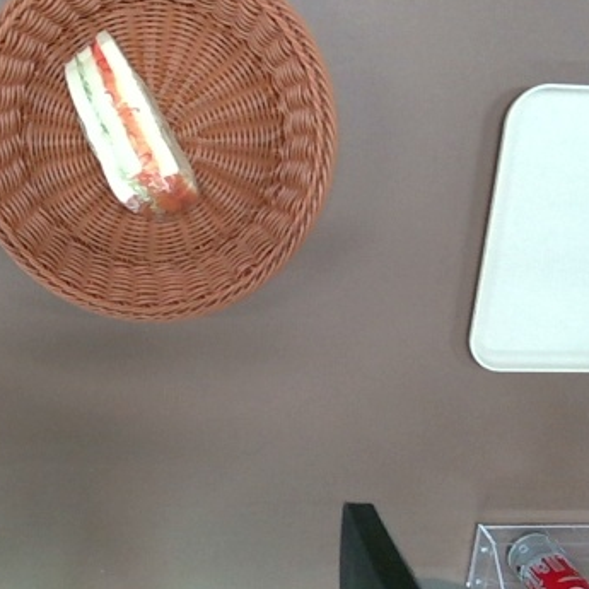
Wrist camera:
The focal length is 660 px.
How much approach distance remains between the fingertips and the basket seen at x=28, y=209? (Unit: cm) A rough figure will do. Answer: Looks like 41 centimeters.
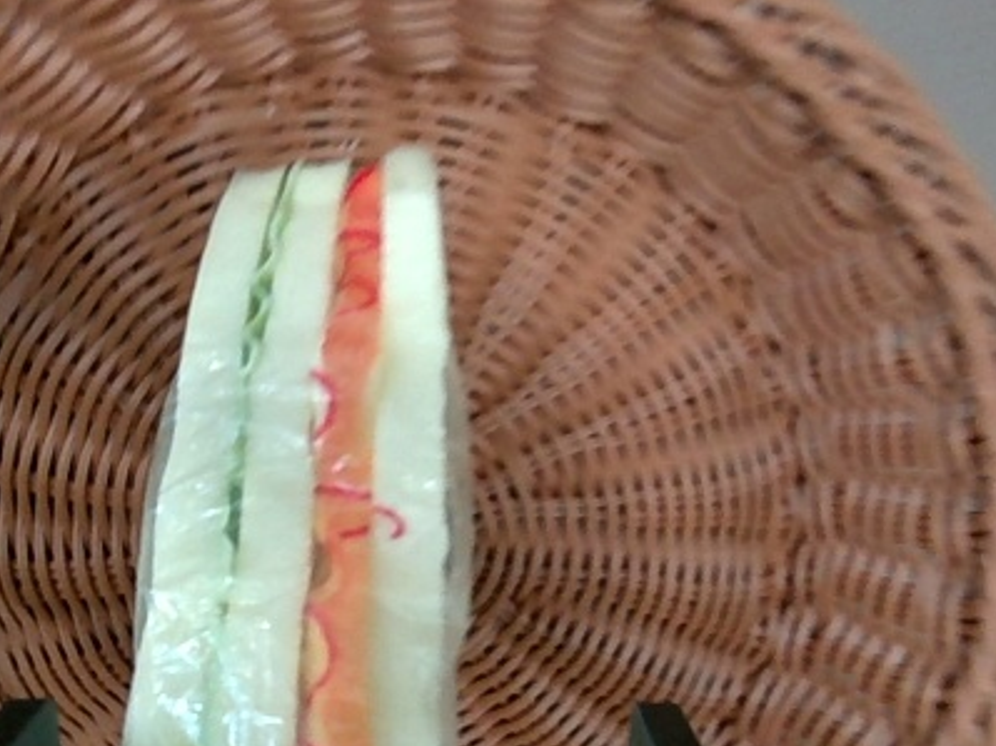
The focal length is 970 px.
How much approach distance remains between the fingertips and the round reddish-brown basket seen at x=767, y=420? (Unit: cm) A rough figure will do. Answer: Looks like 9 centimeters.
